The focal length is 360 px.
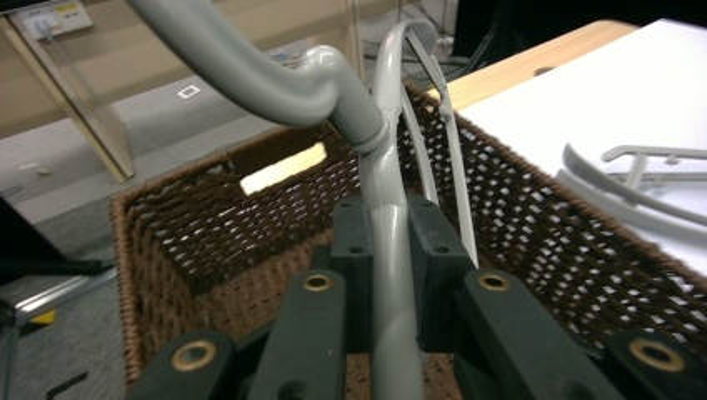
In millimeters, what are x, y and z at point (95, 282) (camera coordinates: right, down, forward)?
(-854, 278, 1192)

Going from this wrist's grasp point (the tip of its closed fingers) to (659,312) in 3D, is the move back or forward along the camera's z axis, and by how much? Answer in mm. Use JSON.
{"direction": "forward", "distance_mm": 80}

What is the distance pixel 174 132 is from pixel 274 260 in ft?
5.363

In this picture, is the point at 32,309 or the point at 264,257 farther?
the point at 32,309

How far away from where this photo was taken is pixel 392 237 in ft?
0.299

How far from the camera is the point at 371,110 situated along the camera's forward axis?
0.090m

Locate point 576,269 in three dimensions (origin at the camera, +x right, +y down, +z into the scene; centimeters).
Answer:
(14.7, 4.6, 23.5)

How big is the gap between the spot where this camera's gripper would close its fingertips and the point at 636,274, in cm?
16.9

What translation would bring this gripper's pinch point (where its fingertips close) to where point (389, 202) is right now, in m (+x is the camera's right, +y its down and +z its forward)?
(-0.001, -0.006, -0.016)

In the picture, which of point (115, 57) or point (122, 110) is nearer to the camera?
point (115, 57)

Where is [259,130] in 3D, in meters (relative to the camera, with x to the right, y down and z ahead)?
(-0.427, -0.315, 1.660)

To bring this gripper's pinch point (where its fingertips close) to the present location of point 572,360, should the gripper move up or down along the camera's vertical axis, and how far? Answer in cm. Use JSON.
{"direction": "down", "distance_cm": 1.7}

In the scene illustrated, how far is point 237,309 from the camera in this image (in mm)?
309

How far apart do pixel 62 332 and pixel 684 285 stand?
1.429m

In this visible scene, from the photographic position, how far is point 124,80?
1299 millimetres

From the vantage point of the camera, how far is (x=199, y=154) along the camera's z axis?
1.585 meters

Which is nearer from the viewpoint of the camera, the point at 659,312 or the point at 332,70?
the point at 332,70

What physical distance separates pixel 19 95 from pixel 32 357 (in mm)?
816

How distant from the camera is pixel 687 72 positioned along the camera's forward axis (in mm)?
499

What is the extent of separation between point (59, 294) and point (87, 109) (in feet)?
2.120

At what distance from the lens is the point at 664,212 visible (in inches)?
12.57

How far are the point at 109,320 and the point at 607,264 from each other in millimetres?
1307

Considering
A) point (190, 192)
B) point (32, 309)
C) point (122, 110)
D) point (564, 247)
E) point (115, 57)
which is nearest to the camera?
point (564, 247)

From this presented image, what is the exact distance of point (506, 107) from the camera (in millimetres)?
487

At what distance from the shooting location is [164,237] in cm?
28.9

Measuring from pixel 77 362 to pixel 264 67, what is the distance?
1.311 m

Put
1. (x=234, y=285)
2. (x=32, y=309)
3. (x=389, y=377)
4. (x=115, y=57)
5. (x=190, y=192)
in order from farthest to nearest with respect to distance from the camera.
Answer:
(x=115, y=57), (x=32, y=309), (x=234, y=285), (x=190, y=192), (x=389, y=377)
